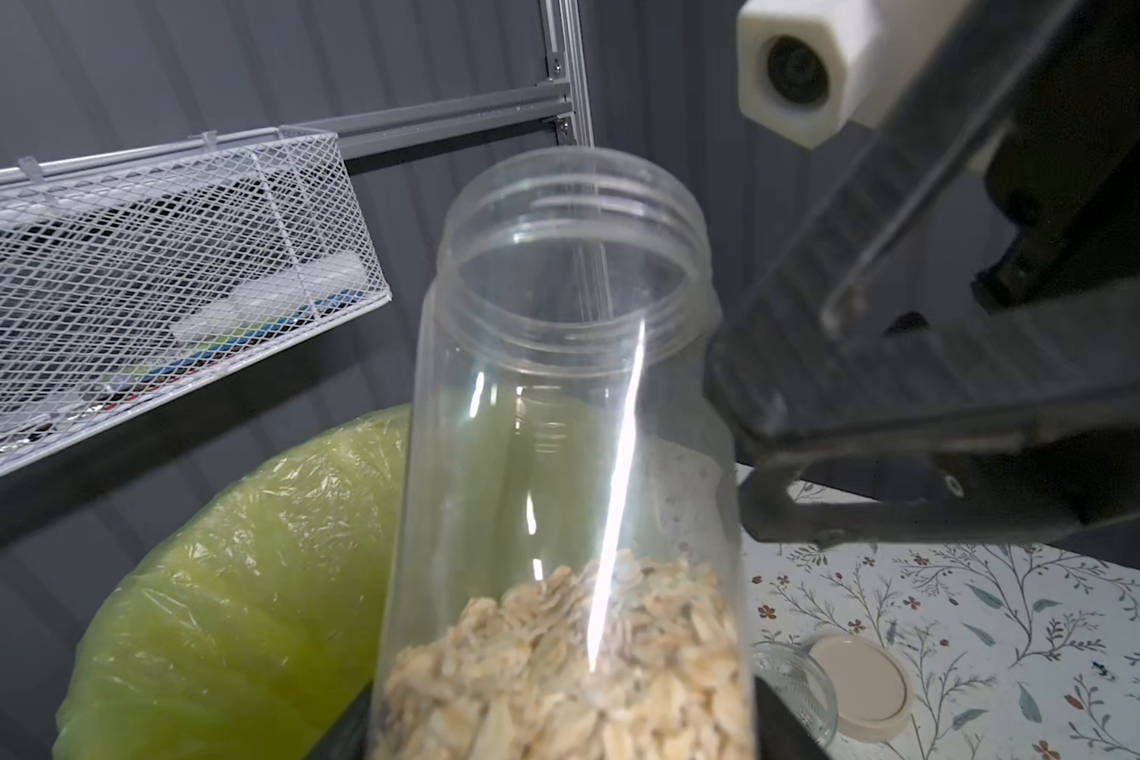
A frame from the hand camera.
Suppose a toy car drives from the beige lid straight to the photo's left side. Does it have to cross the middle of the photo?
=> Yes
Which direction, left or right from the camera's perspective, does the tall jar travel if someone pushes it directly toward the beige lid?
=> Right
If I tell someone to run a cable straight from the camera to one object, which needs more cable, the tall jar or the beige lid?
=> The beige lid
